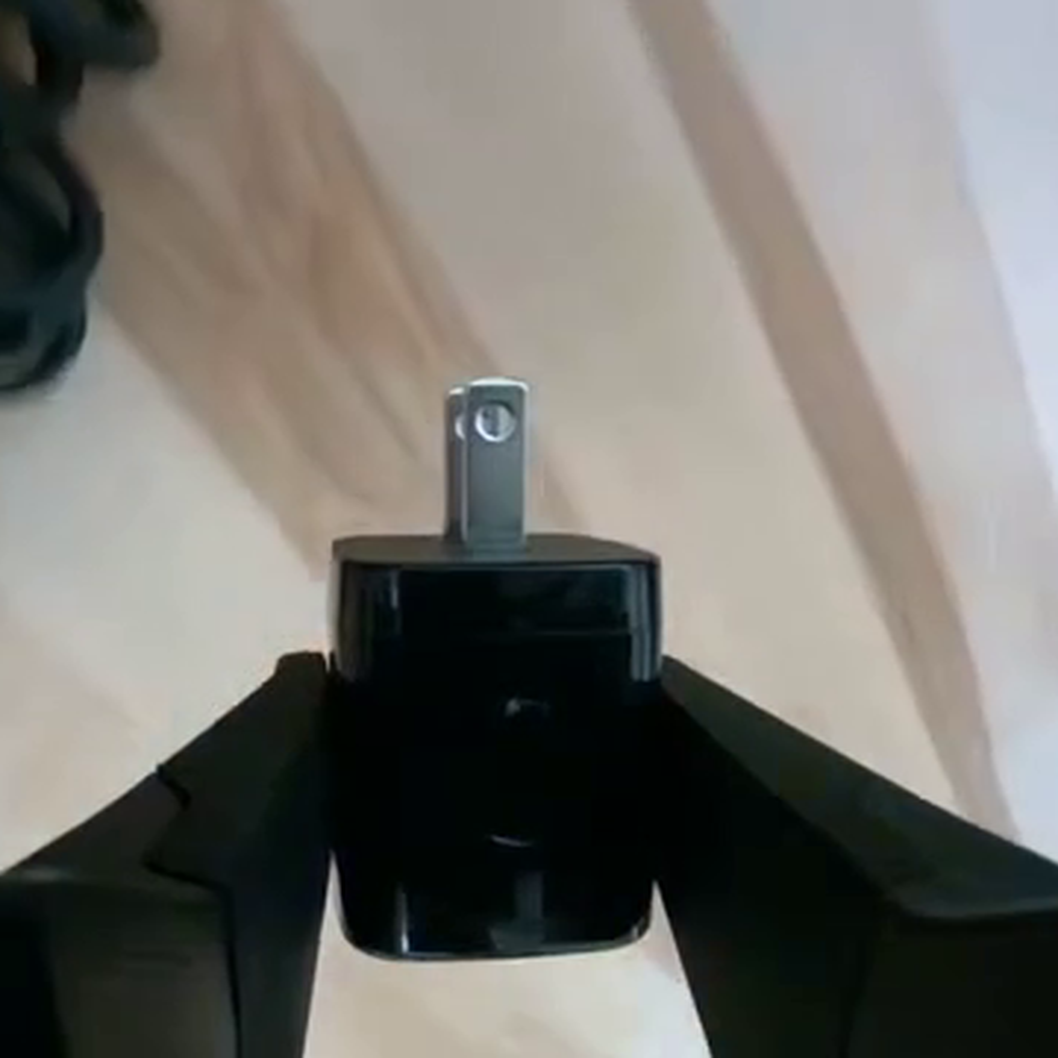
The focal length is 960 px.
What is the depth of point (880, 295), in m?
0.17
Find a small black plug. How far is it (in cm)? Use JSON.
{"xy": [498, 733], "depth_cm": 8.7}
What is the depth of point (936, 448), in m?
0.19
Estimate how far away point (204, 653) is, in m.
0.17
